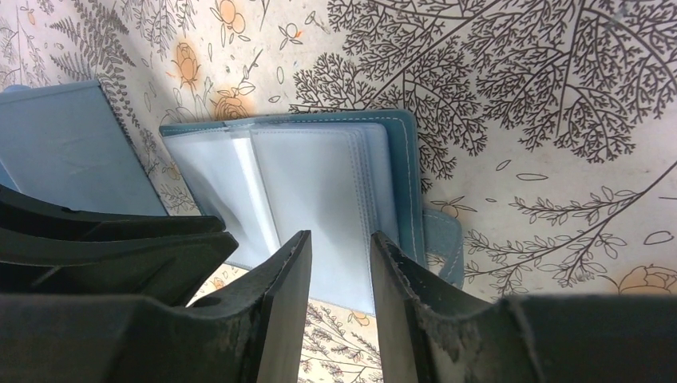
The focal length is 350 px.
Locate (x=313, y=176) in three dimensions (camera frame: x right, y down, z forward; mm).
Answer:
(-13, -8, 153)

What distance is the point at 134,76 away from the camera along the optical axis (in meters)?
0.214

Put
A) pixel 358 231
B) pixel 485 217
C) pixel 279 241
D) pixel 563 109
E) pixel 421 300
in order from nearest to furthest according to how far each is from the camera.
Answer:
pixel 421 300, pixel 563 109, pixel 485 217, pixel 358 231, pixel 279 241

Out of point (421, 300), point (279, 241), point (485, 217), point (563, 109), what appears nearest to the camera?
point (421, 300)

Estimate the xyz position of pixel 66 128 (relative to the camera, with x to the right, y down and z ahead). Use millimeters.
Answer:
(-180, -44, 223)

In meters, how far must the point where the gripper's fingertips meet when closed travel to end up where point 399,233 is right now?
0.026

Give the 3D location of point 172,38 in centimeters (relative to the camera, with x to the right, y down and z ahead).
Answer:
(-8.9, -8.3, 18.1)

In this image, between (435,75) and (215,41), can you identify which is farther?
(215,41)

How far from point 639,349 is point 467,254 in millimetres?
114

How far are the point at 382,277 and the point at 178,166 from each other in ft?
0.558

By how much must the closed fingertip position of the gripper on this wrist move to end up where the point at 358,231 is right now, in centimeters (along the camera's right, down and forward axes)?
(0.8, -0.2, 0.4)

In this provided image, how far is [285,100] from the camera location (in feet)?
0.517

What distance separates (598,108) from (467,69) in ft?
0.128

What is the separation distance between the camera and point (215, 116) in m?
0.189

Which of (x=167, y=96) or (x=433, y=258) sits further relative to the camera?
(x=167, y=96)

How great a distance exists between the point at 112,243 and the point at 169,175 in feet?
0.296

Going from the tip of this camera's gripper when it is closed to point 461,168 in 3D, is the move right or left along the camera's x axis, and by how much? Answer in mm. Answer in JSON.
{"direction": "right", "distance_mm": 45}

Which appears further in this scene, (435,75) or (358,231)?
(358,231)

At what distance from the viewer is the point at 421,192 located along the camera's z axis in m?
0.138

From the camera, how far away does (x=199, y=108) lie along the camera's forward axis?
19.3cm

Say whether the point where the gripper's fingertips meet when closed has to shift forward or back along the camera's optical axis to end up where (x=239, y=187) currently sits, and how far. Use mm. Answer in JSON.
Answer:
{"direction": "forward", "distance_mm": 41}

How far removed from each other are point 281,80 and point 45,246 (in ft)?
0.399

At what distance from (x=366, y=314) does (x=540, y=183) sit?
0.387 ft

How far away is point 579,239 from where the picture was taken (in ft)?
0.379

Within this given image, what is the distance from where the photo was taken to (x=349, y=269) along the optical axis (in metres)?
0.167

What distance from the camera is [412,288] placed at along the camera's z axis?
0.276 ft

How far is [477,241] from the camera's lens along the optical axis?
136mm
